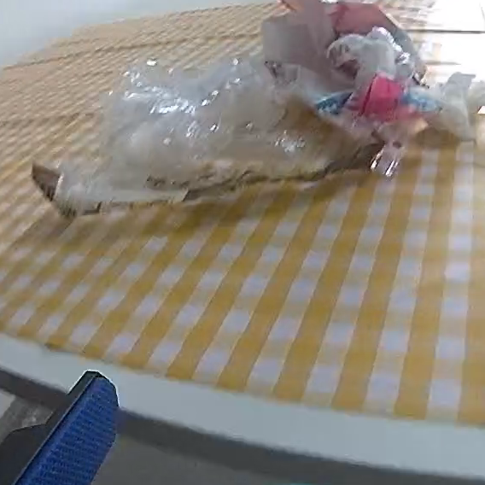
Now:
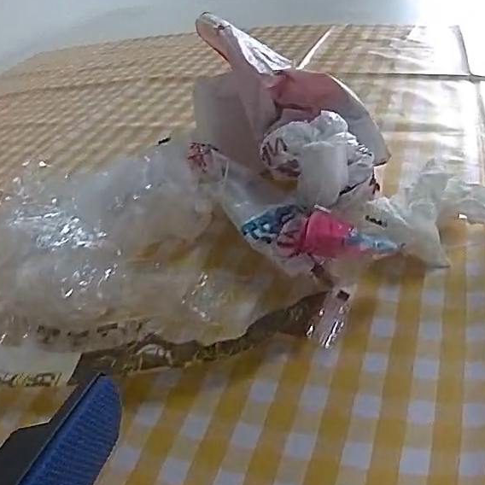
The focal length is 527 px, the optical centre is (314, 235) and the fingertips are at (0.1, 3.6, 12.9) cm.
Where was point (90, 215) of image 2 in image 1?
[192, 98]
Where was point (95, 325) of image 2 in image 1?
[197, 175]
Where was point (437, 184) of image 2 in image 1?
[465, 80]
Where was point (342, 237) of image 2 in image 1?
[396, 97]
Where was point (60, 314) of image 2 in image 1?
[166, 168]
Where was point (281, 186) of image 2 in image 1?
[342, 83]
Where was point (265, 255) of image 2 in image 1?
[335, 124]
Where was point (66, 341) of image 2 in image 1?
[172, 185]
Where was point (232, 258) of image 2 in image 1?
[307, 135]
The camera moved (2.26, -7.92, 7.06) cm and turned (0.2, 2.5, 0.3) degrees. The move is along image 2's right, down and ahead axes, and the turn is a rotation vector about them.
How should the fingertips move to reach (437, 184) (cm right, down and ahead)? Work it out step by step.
Same point in image 1: (465, 80)
Lens distortion: too large to triangulate
Depth ≈ 28.2 cm
Right of the camera ≈ 6.8 cm
Down from the camera ≈ -2.8 cm
Offset = (right, down, depth) - fingertips = (6.8, -2.8, 28.2) - (0.1, 3.6, 12.9) = (6.7, -6.4, 15.3) cm
Is that point where the fingertips would close? no
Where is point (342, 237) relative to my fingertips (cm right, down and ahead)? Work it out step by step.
Same point in image 1: (396, 97)
Lens distortion: small
Corrected for the turn = (396, 97) rotated by (-0.2, -2.5, -0.3) degrees = (372, 99)
Parallax in y = 99 - 237 = -138 px
Pixels from centre = 99 - 235 = -136 px
Depth = (focal length * move down - pixels from centre * move ahead) / parallax = (527 * (-7.92) - (-136) * 7.06) / (-138) = (-4173.84 - (-960.16)) / (-138) = -3213.68 / (-138) = 23.3 cm
Right of the camera = (x - centre x) * depth / focal length = (342 - 314) * 23.3 / 527 = 1.2 cm
Down from the camera = (y - centre y) * depth / focal length = (237 - 235) * 23.3 / 527 = 0.1 cm
Offset = (right, down, depth) - fingertips = (1.2, 0.1, 23.3) - (0.1, 3.6, 12.9) = (1.1, -3.5, 10.4) cm
Is that point where the fingertips would close? no
